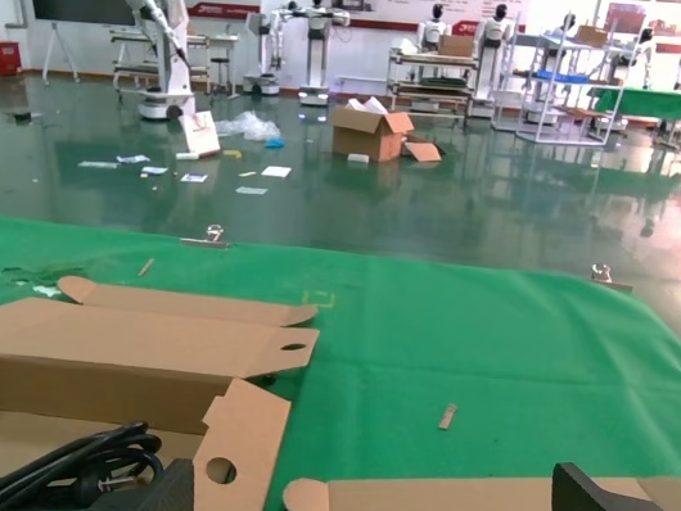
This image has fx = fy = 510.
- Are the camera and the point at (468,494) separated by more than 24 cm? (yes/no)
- Yes
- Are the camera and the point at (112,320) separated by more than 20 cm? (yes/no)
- Yes
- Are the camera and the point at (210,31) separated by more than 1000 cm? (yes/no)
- No
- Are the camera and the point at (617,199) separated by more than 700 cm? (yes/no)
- No
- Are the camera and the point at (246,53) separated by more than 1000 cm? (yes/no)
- No
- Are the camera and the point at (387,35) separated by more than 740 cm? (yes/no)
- No
